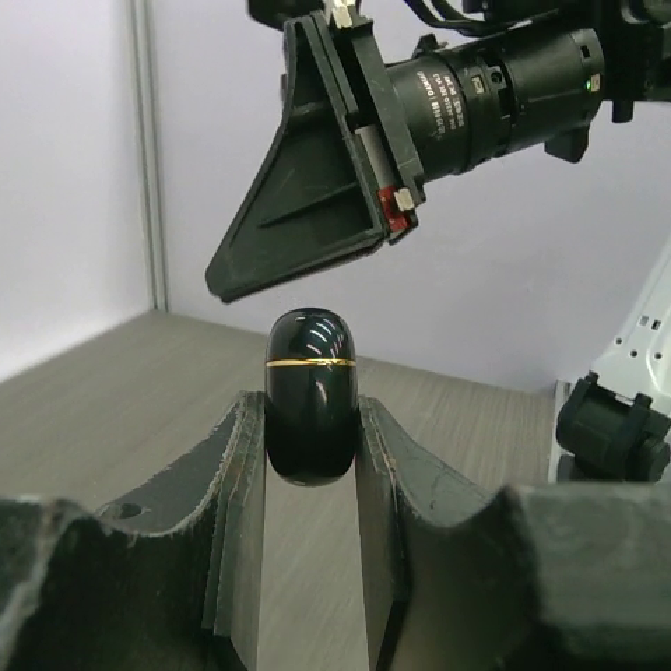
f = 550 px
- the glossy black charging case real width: 0.9 in.
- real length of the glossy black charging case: 1.7 in.
